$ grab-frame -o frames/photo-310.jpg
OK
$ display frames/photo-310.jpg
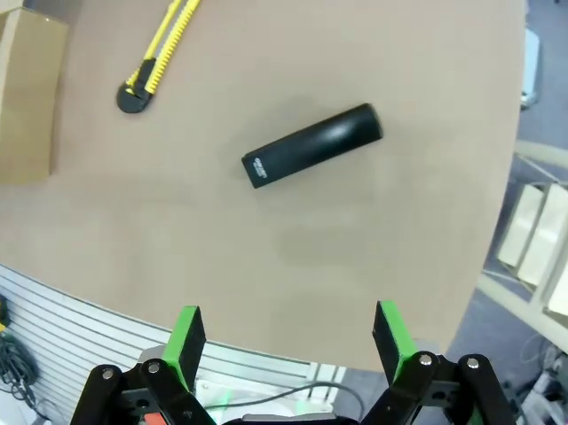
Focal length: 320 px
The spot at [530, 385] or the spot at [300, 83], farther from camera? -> The spot at [530, 385]
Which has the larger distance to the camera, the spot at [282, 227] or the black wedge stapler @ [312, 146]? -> The spot at [282, 227]
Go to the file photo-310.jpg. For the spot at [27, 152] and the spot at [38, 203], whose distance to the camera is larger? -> The spot at [38, 203]
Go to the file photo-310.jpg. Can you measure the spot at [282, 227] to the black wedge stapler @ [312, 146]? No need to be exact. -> Approx. 9cm
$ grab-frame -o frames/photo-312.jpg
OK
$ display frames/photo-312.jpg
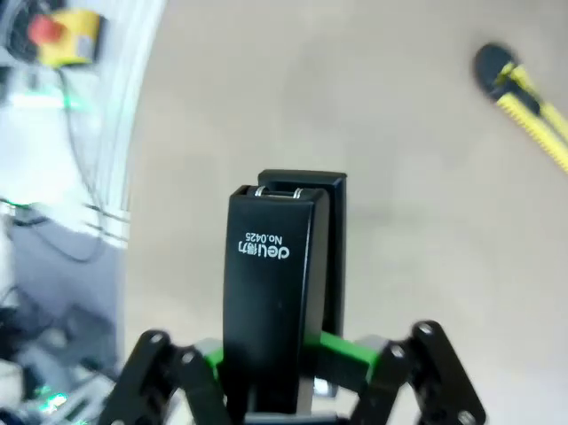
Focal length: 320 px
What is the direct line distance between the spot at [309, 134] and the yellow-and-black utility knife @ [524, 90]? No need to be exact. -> Approx. 15cm
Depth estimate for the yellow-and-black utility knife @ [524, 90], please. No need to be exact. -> Approx. 16cm
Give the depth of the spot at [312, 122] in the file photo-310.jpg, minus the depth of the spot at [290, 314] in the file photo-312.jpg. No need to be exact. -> 18cm
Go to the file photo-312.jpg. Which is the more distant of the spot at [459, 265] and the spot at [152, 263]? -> The spot at [152, 263]
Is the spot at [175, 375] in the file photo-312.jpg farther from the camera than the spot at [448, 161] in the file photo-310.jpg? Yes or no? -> No
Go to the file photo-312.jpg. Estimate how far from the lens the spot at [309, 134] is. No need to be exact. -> Approx. 21cm
